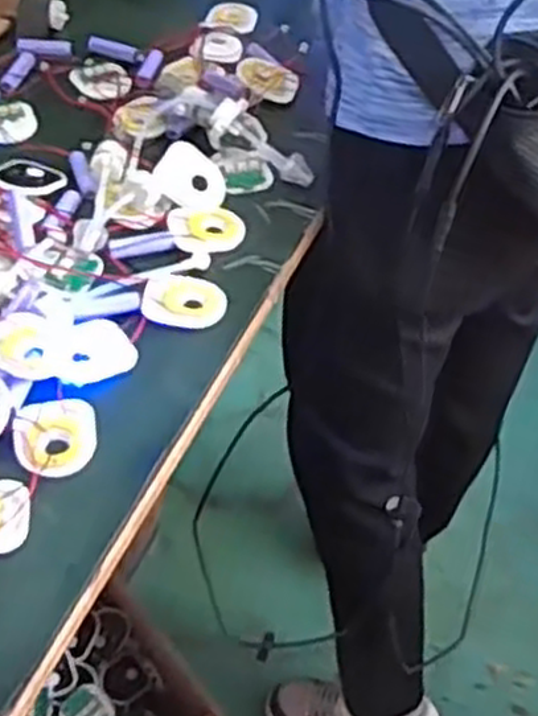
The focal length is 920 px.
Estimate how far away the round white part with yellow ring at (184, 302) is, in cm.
66.2
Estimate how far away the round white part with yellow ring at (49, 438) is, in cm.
57.4
